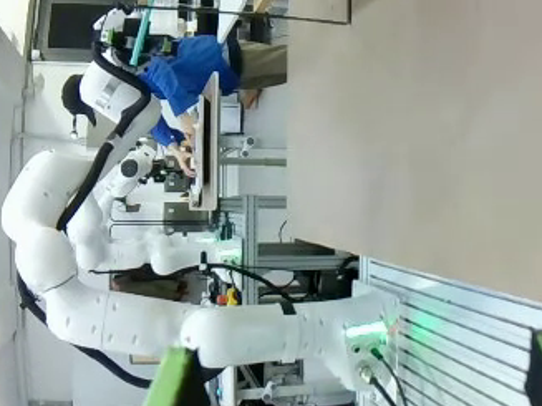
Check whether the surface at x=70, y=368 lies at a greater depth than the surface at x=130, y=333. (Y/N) Y
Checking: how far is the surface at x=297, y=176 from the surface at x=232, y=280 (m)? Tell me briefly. Just about 1.47 m.
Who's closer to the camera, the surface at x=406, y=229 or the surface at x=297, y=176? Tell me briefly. the surface at x=406, y=229
